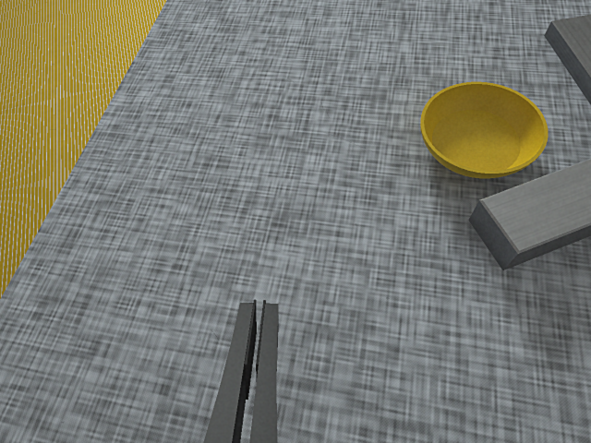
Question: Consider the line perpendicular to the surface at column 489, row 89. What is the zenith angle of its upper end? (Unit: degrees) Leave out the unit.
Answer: 73

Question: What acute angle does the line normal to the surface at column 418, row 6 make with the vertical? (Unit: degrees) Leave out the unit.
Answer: 0

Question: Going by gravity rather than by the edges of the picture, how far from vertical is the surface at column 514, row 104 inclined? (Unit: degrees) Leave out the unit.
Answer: 24

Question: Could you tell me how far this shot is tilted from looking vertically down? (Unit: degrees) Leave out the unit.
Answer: 30

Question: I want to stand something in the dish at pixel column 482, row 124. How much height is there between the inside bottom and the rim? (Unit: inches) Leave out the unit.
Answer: 0.5

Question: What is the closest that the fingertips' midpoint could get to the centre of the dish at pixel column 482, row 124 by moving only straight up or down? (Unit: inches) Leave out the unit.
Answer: 5.5

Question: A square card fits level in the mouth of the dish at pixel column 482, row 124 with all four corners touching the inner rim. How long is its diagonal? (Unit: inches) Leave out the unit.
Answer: 2.1

